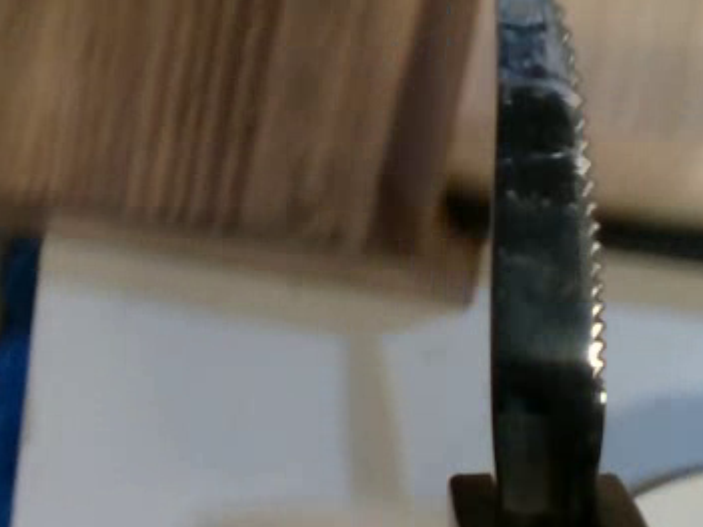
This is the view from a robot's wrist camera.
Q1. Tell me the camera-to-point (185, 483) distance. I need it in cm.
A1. Roughly 45.5 cm.

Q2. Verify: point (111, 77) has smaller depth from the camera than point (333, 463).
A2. Yes

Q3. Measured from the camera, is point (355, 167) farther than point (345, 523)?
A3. No

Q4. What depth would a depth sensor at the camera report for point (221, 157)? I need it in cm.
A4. 34.6 cm.

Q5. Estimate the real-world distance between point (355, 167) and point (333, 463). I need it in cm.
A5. About 14.7 cm, straight-line.

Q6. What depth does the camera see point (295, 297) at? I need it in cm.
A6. It's roughly 45.6 cm from the lens.

